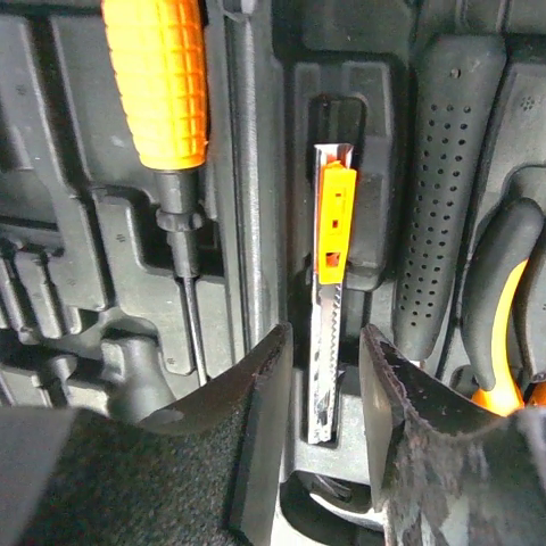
Is the black dotted grip at column 461, row 68 offset to the left relative to the end effector? Write 1 for yes and 0 for no. -> 0
For the tool case at column 513, row 127 to reach the small screwdriver at column 155, row 36, which vertical direction in the image does it need to move? -> Up
Answer right or left: where is the black dotted grip at column 461, row 68 relative to the small screwdriver at column 155, row 36 in the photo? -> Right
Where is the small screwdriver at column 155, row 36 relative to the tool case at column 513, row 127 in the image, left or right? -> Left
